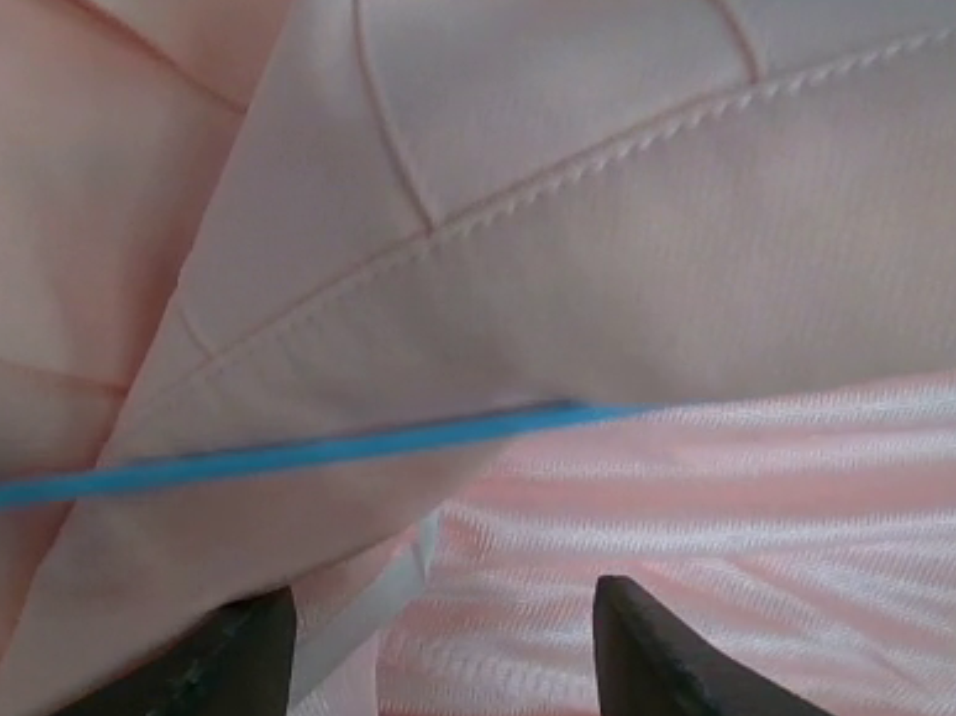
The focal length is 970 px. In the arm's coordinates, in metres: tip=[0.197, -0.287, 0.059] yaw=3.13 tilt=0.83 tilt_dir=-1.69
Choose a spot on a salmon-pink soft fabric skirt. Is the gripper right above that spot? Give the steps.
Salmon-pink soft fabric skirt: at (836, 179)
Where the gripper would land: (423, 572)
Offset right in the image ≈ 0.041 m
Offset up in the image ≈ 0.054 m
Image right, in the arm's axes = (cos(yaw), sin(yaw)) = (cos(3.13), sin(3.13)) = (-1.000, 0.012)
Image up, in the arm's axes = (-sin(yaw), cos(yaw)) = (-0.012, -1.000)
Move = offset right × image right + offset up × image up = 0.041 × (-1.000, 0.012) + 0.054 × (-0.012, -1.000) = (-0.042, -0.054) m
Target = tip + move = (0.197, -0.287) + (-0.042, -0.054) = (0.155, -0.341) m
Distance to move = √((-0.042)² + (-0.054)²) = 0.068 m
Lined up (within 0.02 m)? 0.068 ≥ 0.02, so no
